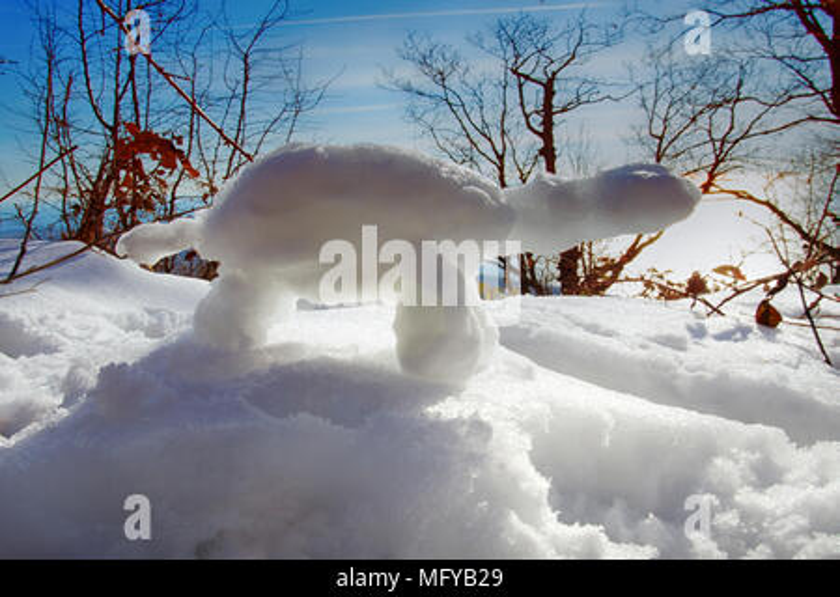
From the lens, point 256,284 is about 59 cm away.
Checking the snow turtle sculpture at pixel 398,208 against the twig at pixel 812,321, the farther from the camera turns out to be the twig.
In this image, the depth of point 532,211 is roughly 55 cm.
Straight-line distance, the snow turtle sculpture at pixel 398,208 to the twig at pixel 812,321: 65 cm.
